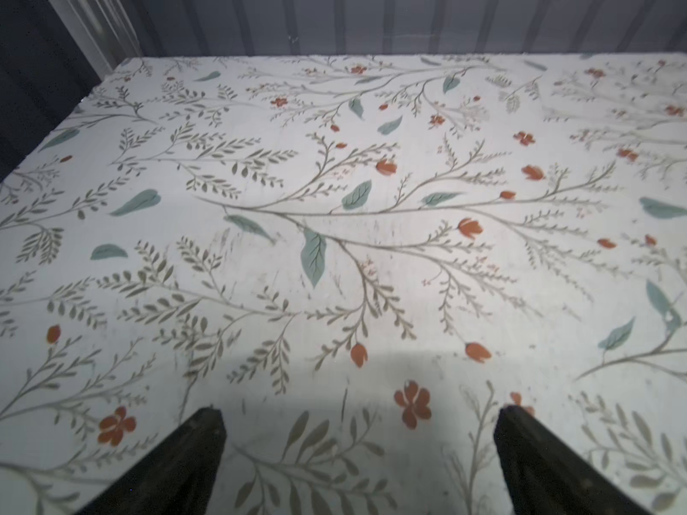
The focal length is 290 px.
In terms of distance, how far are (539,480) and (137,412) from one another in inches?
6.02

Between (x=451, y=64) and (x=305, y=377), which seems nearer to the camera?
(x=305, y=377)

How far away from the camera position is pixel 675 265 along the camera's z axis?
157 millimetres

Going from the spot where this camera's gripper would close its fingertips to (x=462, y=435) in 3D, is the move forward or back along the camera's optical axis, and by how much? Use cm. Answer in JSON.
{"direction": "forward", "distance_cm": 2.3}

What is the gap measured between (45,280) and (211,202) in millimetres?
98

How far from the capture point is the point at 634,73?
276 millimetres

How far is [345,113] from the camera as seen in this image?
257 mm

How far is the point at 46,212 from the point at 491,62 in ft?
1.337

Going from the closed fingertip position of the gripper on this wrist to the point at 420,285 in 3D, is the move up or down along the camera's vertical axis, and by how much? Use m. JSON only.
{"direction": "up", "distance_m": 0.036}

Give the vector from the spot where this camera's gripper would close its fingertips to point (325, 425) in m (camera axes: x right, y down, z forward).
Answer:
(-0.012, 0.017, 0.028)

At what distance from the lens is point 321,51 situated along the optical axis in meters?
0.358

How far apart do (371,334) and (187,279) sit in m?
0.108

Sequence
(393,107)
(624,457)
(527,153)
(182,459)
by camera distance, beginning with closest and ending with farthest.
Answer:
(182,459), (624,457), (527,153), (393,107)

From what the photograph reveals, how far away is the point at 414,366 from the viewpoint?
5.32 inches

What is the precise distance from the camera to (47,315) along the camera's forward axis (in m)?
0.161

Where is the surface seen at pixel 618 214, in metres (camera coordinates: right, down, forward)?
(0.178, -0.026, 0.179)

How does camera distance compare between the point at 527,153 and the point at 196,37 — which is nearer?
the point at 527,153

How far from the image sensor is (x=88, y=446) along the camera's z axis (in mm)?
125

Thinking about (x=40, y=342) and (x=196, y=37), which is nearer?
(x=40, y=342)

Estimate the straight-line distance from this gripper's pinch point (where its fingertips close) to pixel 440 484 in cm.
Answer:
4.9

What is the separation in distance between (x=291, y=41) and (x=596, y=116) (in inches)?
12.97

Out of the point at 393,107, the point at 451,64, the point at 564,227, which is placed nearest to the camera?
the point at 564,227

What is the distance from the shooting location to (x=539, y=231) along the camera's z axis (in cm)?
17.5

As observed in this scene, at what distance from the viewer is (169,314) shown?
6.17 inches

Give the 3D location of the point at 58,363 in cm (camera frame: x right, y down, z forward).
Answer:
(-13.7, 4.8, 14.5)

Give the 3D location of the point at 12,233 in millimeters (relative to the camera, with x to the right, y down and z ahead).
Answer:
(-213, -14, 195)

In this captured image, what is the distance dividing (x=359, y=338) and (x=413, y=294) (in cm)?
3.7
